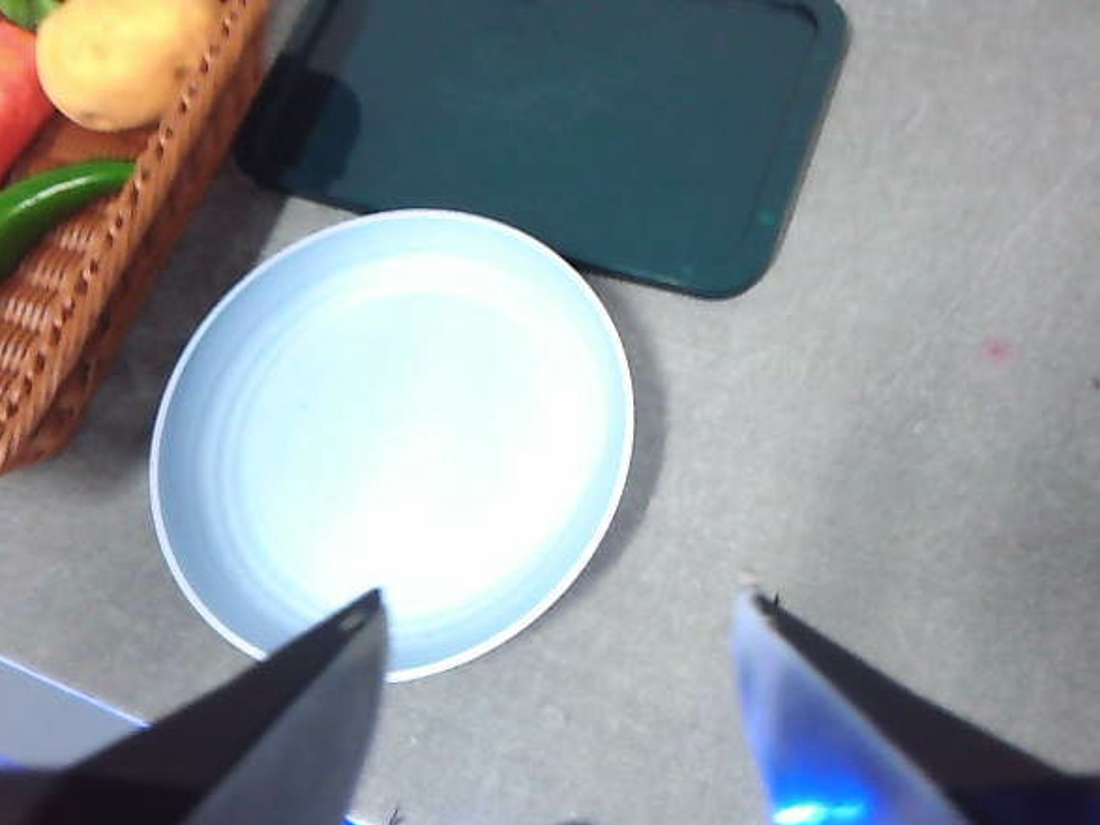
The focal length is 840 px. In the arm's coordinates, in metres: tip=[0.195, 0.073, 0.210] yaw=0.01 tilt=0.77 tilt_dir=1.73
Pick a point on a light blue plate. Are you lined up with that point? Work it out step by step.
Light blue plate: at (394, 437)
Going straight down, the gripper lands at: (632, 735)
Offset right in the picture ≈ -0.098 m
Offset up in the picture ≈ 0.119 m
Picture right, in the arm's axes = (cos(yaw), sin(yaw)) = (cos(0.01), sin(0.01)) = (1.000, 0.010)
Picture up, in the arm's axes = (-sin(yaw), cos(yaw)) = (-0.010, 1.000)
Move = offset right × picture right + offset up × picture up = -0.098 × (1.000, 0.010) + 0.119 × (-0.010, 1.000) = (-0.099, 0.118) m
Goal = tip + move = (0.195, 0.073) + (-0.099, 0.118) = (0.096, 0.191) m
Distance to move = √((-0.099)² + 0.118²) = 0.154 m
Lined up (within 0.02 m)? 0.154 ≥ 0.02, so no
